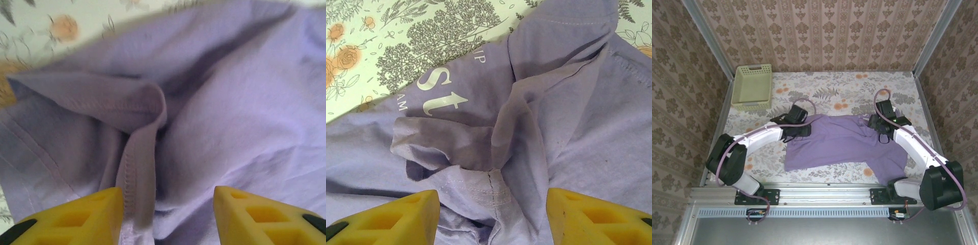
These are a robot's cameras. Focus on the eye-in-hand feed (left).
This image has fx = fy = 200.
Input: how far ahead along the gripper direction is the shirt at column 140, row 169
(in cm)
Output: 1.9
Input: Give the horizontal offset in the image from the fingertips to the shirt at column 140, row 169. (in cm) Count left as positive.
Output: 1.5
